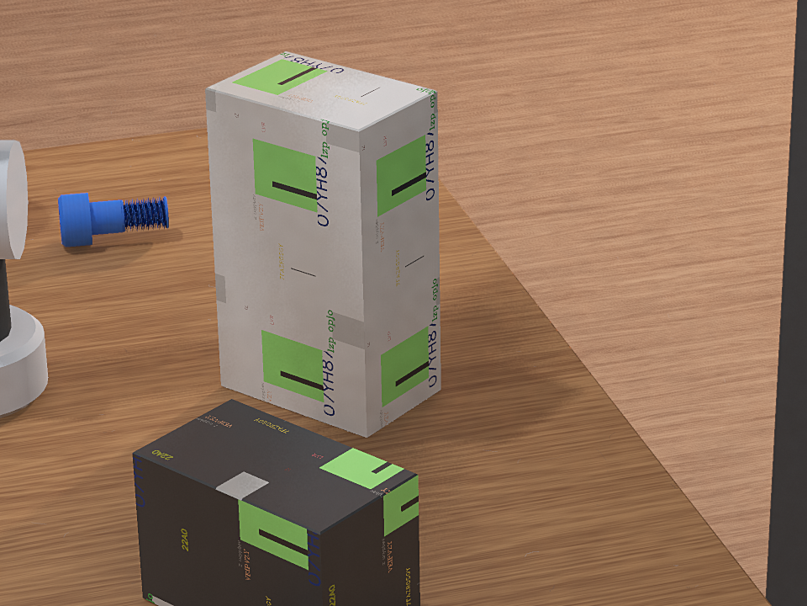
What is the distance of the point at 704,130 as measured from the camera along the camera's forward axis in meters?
3.277

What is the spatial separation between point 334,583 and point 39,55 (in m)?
2.539

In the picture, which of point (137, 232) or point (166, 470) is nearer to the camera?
point (166, 470)

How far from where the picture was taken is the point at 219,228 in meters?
1.328

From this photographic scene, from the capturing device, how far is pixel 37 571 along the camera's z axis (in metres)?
1.210

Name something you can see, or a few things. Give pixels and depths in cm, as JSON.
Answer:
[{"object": "box", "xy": [326, 240], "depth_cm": 128.4}]

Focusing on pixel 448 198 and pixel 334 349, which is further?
pixel 448 198

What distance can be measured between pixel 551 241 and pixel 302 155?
67.95 inches

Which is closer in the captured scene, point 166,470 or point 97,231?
point 166,470

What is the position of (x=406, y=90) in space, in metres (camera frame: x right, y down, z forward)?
(0.001, -0.106, 1.289)

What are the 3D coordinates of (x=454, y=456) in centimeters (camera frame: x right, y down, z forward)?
(2.6, 7.7, 130.1)

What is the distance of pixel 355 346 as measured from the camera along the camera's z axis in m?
1.299

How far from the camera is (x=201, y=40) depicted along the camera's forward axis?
3.597 metres

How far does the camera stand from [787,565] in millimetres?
1959

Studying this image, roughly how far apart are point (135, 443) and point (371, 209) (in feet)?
0.574

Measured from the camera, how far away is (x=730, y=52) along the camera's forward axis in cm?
352.2

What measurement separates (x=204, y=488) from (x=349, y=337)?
0.192 m

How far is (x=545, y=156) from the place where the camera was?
321.0 centimetres
